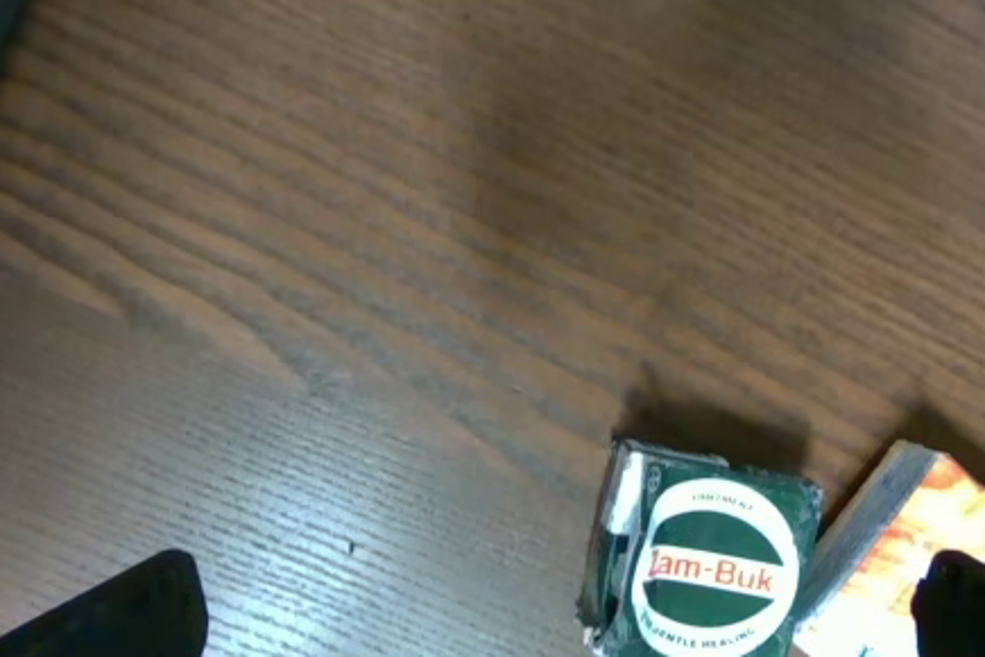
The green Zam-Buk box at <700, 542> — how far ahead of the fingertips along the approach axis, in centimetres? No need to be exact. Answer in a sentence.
The axial distance from the jaws to the green Zam-Buk box at <700, 542> is 10 cm.

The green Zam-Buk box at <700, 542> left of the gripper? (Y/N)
N

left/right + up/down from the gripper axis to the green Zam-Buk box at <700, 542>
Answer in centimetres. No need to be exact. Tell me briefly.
Move 4 cm to the right and 8 cm down.

